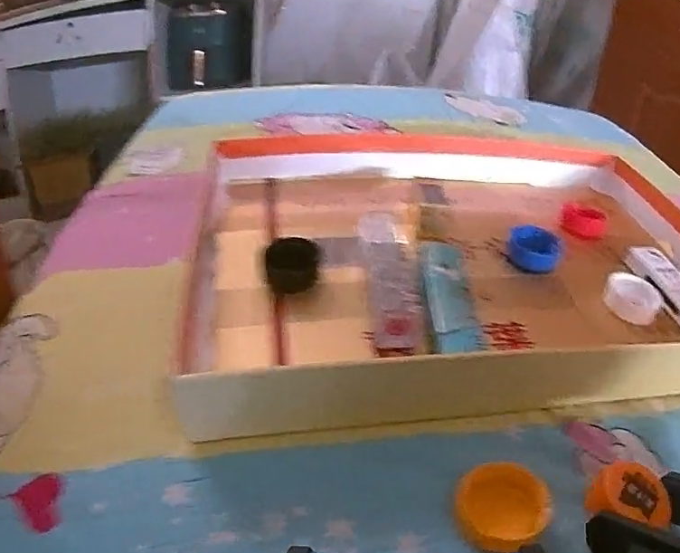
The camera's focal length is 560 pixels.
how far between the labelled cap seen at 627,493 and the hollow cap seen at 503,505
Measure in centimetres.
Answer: 4 centimetres
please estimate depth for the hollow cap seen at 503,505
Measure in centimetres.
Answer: 16 centimetres
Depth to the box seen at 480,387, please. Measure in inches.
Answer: 8 inches
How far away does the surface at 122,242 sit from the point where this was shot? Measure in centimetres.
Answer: 31 centimetres
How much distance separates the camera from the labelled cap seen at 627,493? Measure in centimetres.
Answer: 15 centimetres
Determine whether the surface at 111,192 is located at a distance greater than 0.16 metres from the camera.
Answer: Yes
